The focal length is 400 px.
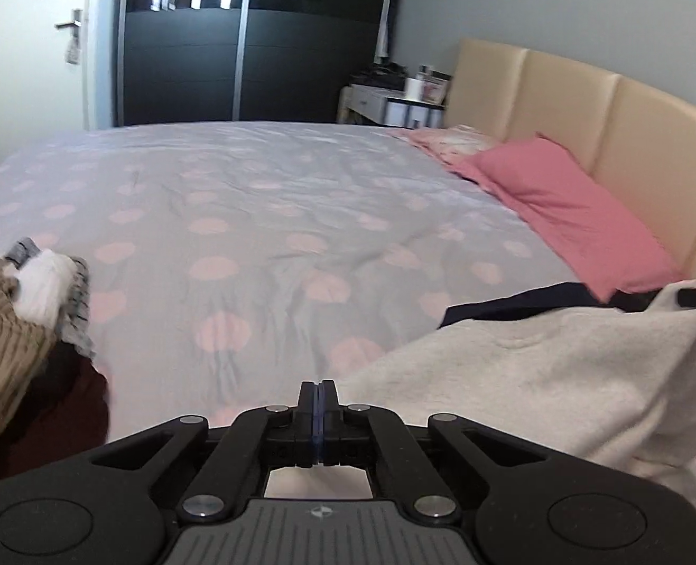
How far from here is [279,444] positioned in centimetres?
9.5

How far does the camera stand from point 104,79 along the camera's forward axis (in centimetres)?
173.8

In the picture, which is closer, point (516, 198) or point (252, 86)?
point (516, 198)

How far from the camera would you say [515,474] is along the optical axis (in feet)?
0.218

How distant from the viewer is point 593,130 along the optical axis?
1.101 meters

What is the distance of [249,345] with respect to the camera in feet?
1.384

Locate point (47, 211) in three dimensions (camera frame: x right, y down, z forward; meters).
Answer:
(-0.552, -0.139, 0.570)

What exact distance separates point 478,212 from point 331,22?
1.932 meters

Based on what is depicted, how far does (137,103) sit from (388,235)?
80.65 inches

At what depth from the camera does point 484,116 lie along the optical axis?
5.201ft

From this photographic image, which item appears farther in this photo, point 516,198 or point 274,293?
point 516,198

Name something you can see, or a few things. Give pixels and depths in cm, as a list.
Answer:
- beige headboard [635,118]: 94.0 cm
- bedsheet [265,218]: 66.5 cm
- white door [38,39]: 135.9 cm
- cluttered nightstand [387,97]: 176.1 cm

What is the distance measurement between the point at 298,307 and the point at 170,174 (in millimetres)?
488

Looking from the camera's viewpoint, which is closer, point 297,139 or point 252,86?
point 297,139

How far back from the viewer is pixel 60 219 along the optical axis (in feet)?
1.828

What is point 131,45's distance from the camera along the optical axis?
5.580 ft

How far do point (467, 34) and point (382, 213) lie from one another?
1.579 metres

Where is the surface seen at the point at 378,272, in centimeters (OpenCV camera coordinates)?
(4.6, -1.5, 59.4)
